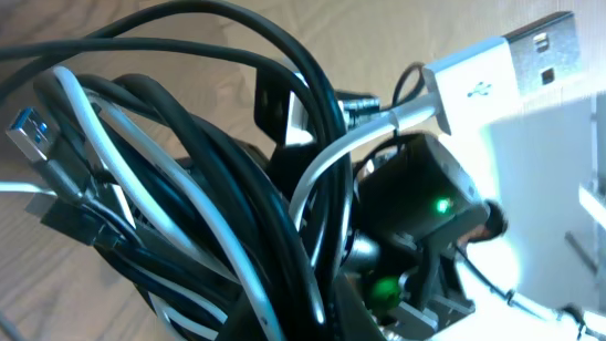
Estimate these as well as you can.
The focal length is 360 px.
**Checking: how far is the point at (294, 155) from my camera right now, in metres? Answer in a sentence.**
From the viewpoint of this photo, the point at (294, 155) is 0.185 m away.

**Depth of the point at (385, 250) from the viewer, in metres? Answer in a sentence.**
The estimated depth of the point at (385, 250) from the camera is 0.236 m.

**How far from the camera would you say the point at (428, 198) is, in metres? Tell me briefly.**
The depth at the point at (428, 198) is 0.208 m.

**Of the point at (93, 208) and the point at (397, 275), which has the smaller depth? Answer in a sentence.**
Between the point at (93, 208) and the point at (397, 275), the one that comes first in depth is the point at (93, 208).

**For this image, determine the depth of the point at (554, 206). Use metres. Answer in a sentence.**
The camera sees the point at (554, 206) at a depth of 3.049 m.

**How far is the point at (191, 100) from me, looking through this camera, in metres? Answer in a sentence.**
From where the picture was taken, the point at (191, 100) is about 0.594 m away.

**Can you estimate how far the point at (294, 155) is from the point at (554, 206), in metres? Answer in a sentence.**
distance from the point at (554, 206) to the point at (294, 155) is roughly 3.594 m

